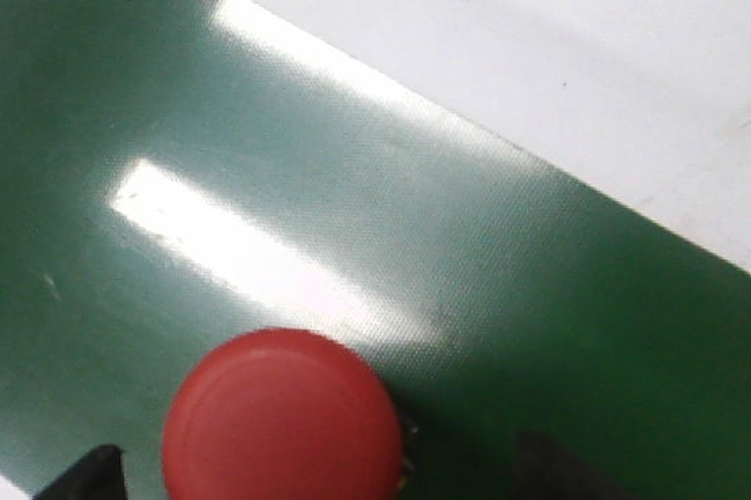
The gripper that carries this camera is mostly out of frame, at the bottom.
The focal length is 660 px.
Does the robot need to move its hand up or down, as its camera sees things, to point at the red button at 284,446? up
